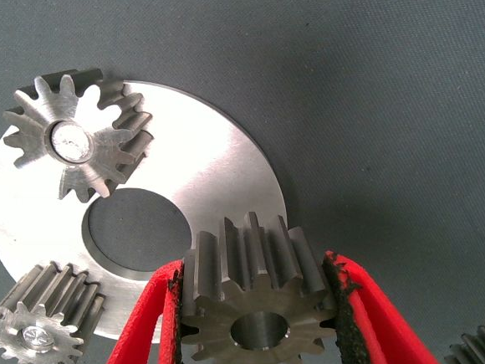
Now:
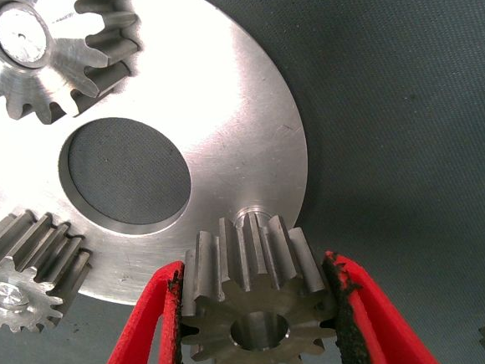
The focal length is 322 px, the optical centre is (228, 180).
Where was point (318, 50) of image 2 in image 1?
[291, 135]
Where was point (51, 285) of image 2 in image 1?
[75, 328]
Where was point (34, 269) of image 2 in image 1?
[62, 314]
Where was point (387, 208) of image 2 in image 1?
[354, 254]
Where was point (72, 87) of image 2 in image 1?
[106, 177]
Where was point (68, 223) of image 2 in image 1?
[86, 272]
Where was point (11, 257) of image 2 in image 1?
[43, 304]
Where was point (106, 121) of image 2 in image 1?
[122, 190]
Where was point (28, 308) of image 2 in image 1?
[53, 348]
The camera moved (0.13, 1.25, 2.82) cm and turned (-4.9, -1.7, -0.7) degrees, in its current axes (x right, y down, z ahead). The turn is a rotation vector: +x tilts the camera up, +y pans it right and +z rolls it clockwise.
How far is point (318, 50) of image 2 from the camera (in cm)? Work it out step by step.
Match in image 1: (291, 135)
Lens distortion: small
Corrected for the turn = (291, 135) rotated by (4.9, 1.7, 0.7) degrees = (303, 107)
Parallax in y = 107 - 50 = 57 px
Pixels from centre = 107 - 180 = -73 px
Depth = (focal length · move down - pixels from centre · move ahead) / parallax = (322 · 1.25 - (-73) · 2.82) / 57 = (402.5 - (-205.86)) / 57 = 608.36 / 57 = 10.7 cm
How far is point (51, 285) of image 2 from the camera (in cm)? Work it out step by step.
Match in image 1: (75, 328)
Lens distortion: small
Corrected for the turn = (75, 328) rotated by (4.9, 1.7, 0.7) degrees = (90, 292)
Parallax in x = 90 - 51 = 39 px
Pixels from centre = 90 - 228 = -138 px
Depth = (focal length · move right - pixels from centre · move ahead) / parallax = (322 · 0.13 - (-138) · 2.82) / 39 = (41.86 - (-389.16)) / 39 = 431.02 / 39 = 11.1 cm
